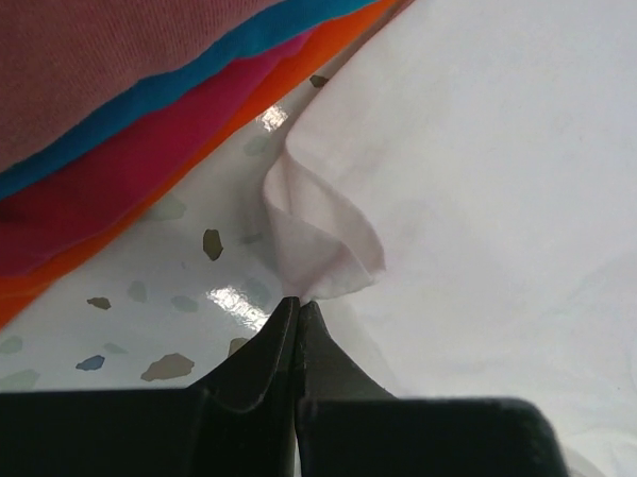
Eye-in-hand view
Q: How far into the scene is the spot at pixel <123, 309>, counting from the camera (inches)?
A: 6.9 inches
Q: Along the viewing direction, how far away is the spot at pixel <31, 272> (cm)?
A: 14.1 centimeters
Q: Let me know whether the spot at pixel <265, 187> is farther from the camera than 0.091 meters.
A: yes
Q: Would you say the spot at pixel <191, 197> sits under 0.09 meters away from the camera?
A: no
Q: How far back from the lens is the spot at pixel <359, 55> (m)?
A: 0.178 meters
